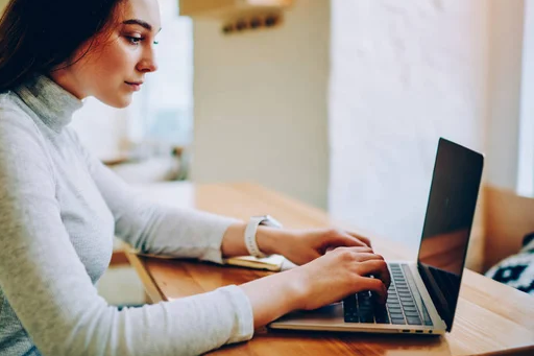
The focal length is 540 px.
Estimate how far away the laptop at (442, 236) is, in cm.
80.6
